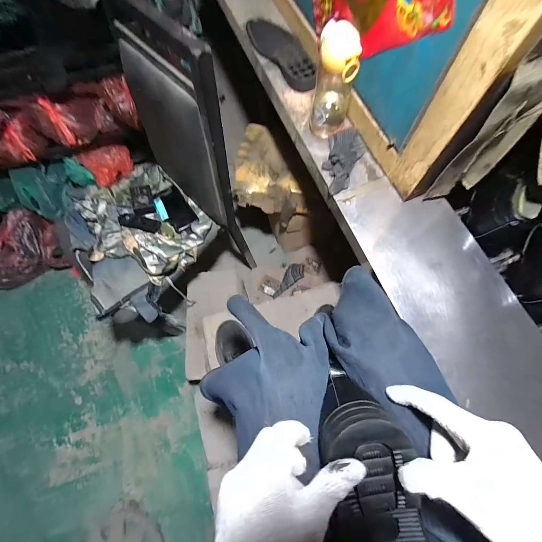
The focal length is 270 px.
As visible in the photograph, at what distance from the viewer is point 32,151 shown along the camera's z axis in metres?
1.08

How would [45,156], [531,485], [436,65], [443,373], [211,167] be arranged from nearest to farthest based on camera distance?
[531,485], [436,65], [443,373], [211,167], [45,156]

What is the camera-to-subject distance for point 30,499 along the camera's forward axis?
3.357 feet

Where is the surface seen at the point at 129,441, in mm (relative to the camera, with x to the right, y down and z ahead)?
(-540, 654, 1047)

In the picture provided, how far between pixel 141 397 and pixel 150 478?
0.952 feet

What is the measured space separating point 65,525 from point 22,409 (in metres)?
0.47

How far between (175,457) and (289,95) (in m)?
1.28

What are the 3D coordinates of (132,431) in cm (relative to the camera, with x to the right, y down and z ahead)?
(-53.9, 62.3, 105.9)

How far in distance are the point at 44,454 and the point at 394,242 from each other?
145.8cm

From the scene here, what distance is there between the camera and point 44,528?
1.01 m

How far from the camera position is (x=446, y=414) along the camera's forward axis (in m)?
0.27

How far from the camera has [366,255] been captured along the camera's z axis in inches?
21.20

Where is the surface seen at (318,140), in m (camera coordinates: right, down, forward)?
(0.110, -0.301, 0.631)

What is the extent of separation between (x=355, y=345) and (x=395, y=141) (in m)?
0.41

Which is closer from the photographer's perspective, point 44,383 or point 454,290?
point 454,290

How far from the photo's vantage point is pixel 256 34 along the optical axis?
73.5cm

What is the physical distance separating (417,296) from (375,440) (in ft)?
1.07

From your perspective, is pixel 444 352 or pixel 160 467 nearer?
pixel 444 352

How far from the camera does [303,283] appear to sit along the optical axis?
1210 millimetres

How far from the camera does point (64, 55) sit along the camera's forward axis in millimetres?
922

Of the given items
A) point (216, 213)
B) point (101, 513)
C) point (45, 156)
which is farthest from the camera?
point (45, 156)

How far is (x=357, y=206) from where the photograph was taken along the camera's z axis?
1.882ft

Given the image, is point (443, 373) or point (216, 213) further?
point (216, 213)
